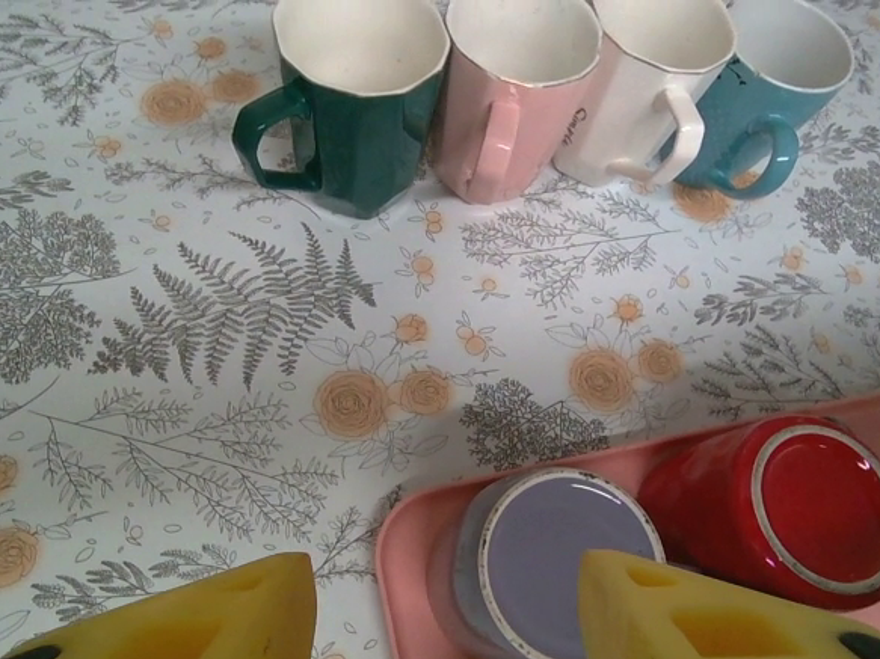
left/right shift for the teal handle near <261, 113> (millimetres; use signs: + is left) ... 82
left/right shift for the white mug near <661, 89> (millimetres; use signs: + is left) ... -117
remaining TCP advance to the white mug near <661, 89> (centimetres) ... 27.3
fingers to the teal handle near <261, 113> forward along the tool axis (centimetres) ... 21.8
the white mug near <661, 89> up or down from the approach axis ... up
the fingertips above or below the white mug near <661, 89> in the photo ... below
